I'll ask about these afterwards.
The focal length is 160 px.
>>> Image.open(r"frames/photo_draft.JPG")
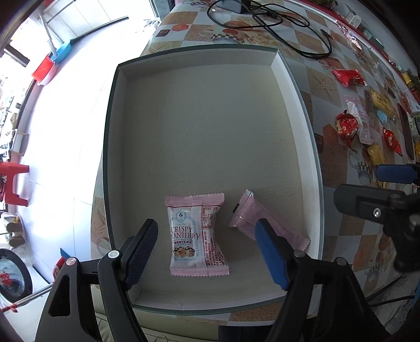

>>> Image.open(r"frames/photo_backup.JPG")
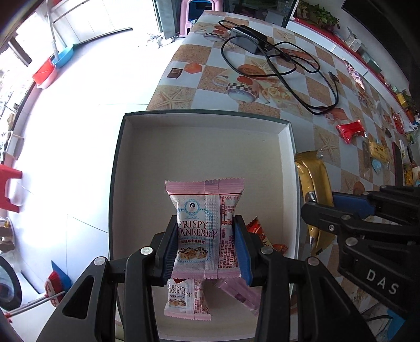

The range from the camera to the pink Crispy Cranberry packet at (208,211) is 0.114 meters.
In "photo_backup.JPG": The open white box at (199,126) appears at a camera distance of 0.210 meters.
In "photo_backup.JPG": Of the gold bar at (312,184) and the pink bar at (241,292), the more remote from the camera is the pink bar.
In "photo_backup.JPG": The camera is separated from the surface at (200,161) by 0.204 meters.
